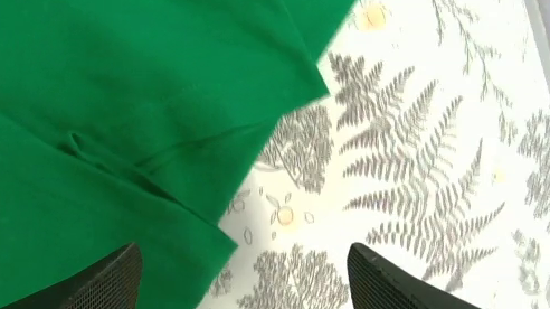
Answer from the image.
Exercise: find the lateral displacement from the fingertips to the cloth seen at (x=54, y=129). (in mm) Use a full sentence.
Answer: To be in line with the cloth seen at (x=54, y=129), the fingertips should slide 80 mm to the left.
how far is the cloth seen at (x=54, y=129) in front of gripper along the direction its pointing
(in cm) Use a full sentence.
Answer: To be level with the cloth seen at (x=54, y=129), the gripper must still advance 6 cm.
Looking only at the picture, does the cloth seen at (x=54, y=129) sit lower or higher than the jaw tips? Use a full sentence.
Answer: The cloth seen at (x=54, y=129) is higher in the picture.
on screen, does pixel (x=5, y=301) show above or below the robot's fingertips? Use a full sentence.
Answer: In the image, pixel (x=5, y=301) is below the robot's fingertips.
